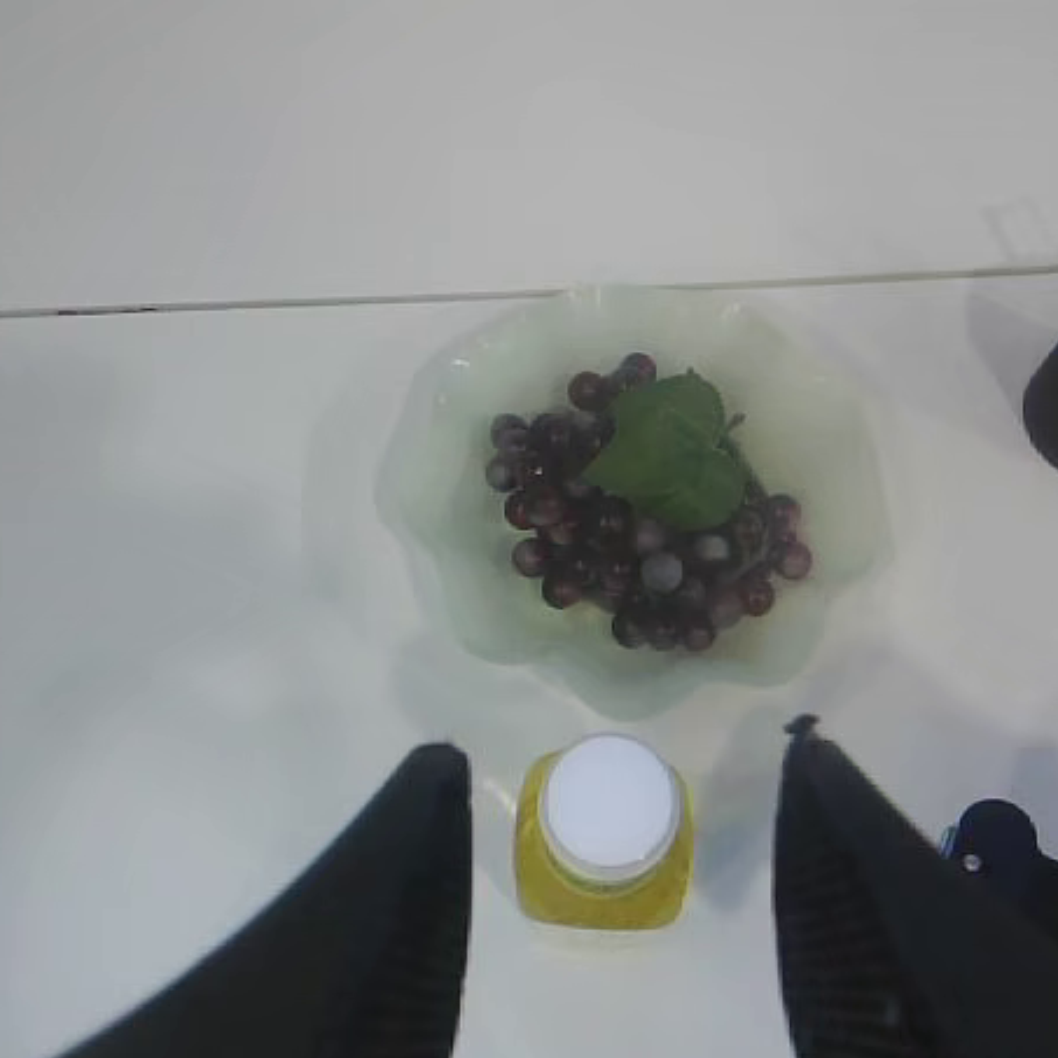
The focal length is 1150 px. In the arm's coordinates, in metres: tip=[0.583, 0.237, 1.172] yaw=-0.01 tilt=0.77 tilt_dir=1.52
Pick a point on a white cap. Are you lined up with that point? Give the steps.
White cap: at (606, 806)
Going straight down, the gripper lands at: (562, 972)
Offset right in the picture ≈ 0.009 m
Offset up in the picture ≈ 0.036 m
Picture right, in the arm's axes = (cos(yaw), sin(yaw)) = (cos(-0.01), sin(-0.01)) = (1.000, -0.010)
Picture up, in the arm's axes = (-sin(yaw), cos(yaw)) = (0.010, 1.000)
Move = offset right × picture right + offset up × picture up = 0.009 × (1.000, -0.010) + 0.036 × (0.010, 1.000) = (0.009, 0.036) m
Goal = tip + move = (0.583, 0.237) + (0.009, 0.036) = (0.592, 0.273) m
Distance to move = √(0.009² + 0.036²) = 0.037 m
Lined up (within 0.02 m)? 0.037 ≥ 0.02, so no
